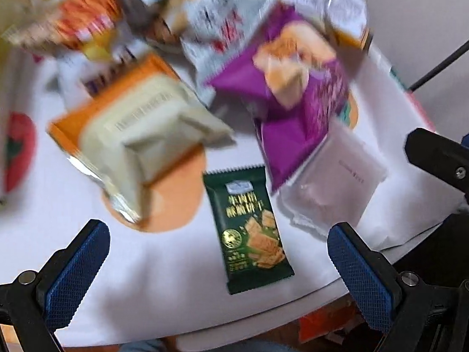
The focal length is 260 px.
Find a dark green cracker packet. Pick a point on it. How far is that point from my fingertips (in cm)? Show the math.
Where the fingertips would meet: at (219, 218), depth ≈ 13.1 cm
Dark green cracker packet: at (247, 228), depth ≈ 18.4 cm
Ahead = object depth − fingertip depth = 18.4 − 13.1 = 5.3 cm
Right of the fingertips ≈ 2.1 cm
Down from the fingertips ≈ 2.3 cm
Straight-line distance = √(ahead² + right² + down²) = √(5.3² + 2.1² + 2.3²) = 6.1 cm
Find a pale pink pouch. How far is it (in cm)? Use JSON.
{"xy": [335, 182], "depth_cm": 18.2}
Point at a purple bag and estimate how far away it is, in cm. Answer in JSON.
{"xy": [297, 89], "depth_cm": 16.6}
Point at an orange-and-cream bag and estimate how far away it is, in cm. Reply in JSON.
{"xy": [140, 131], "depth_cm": 15.4}
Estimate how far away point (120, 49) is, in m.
0.19
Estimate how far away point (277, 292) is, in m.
0.17
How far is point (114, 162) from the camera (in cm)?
14.9
